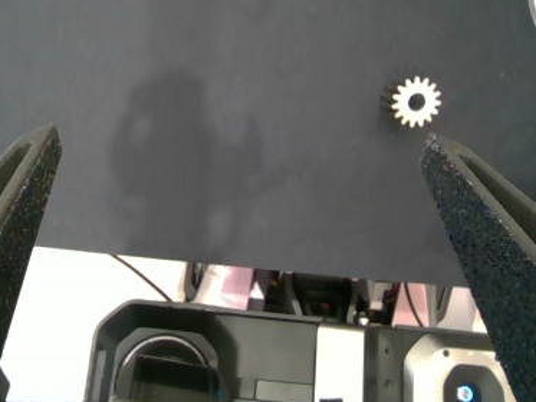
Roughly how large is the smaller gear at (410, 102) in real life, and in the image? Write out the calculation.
Real size ~ 4.0 cm
Opposite edges: (392, 114), (434, 89)
Size in the image = sqrt((434 - 392)**2 + (114 - 89)**2) = 49 px
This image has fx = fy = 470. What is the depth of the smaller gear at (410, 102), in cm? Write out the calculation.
Depth = focal length * real size / size in the image = 470 * 4.0 / 49 = 38.4 cm
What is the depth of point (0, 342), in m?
0.089
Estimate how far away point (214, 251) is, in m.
0.437
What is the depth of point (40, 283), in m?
1.061
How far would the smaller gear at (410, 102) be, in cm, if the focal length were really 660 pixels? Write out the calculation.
Depth = focal length * real size / size in the image = 660 * 4.0 / 49 = 53.9 cm
